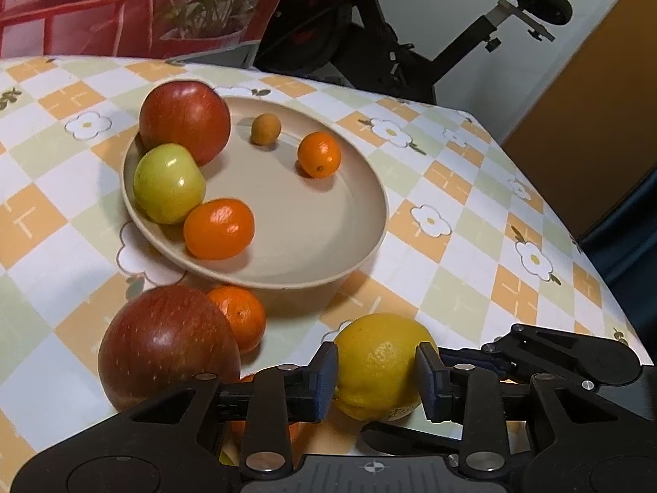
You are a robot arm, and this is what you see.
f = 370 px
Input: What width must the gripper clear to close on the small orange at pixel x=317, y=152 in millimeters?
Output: 35 mm
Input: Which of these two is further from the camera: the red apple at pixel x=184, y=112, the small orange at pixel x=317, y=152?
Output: the small orange
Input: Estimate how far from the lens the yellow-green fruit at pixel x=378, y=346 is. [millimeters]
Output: 166 mm
